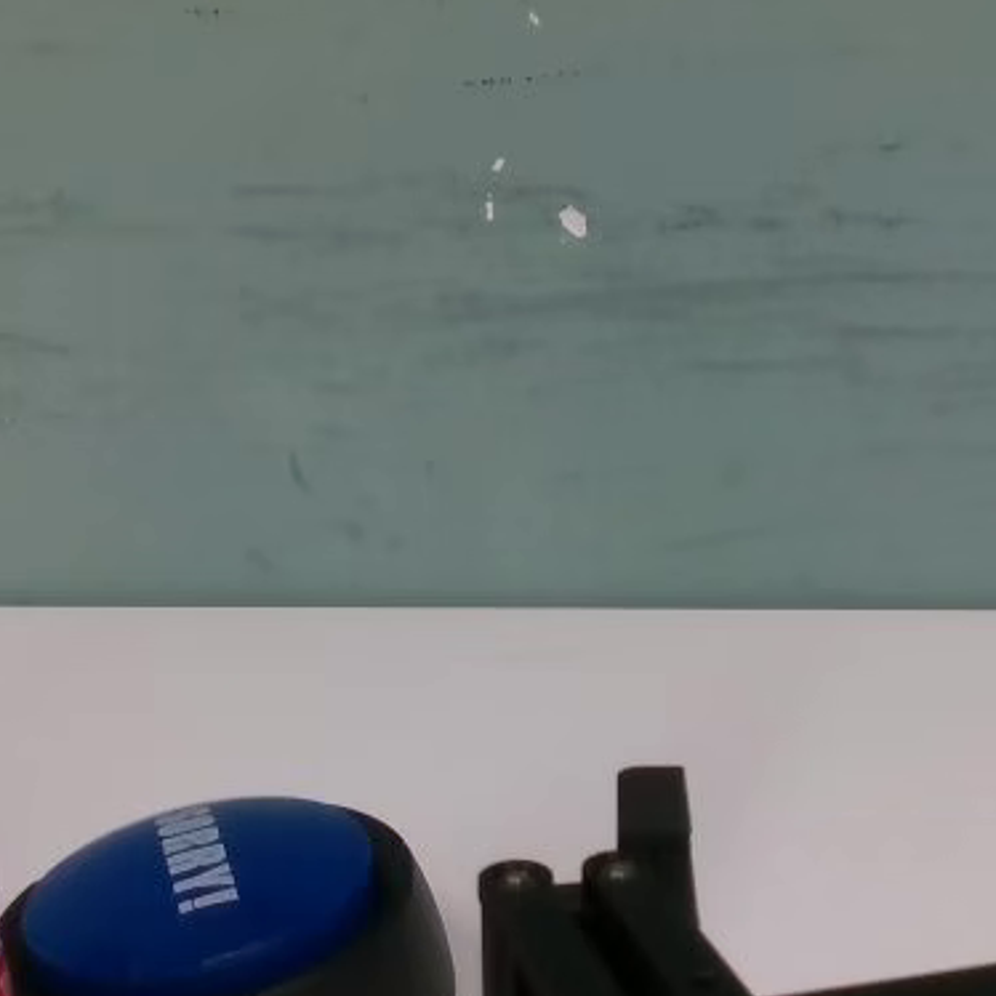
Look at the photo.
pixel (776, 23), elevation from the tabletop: 17.3cm
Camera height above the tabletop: 18.3cm
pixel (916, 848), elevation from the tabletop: 0.0cm
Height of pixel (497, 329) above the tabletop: 9.1cm
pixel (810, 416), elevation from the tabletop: 6.1cm
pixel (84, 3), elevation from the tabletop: 19.8cm
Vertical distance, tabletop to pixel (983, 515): 2.8cm
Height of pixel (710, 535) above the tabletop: 2.3cm
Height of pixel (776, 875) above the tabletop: 0.0cm
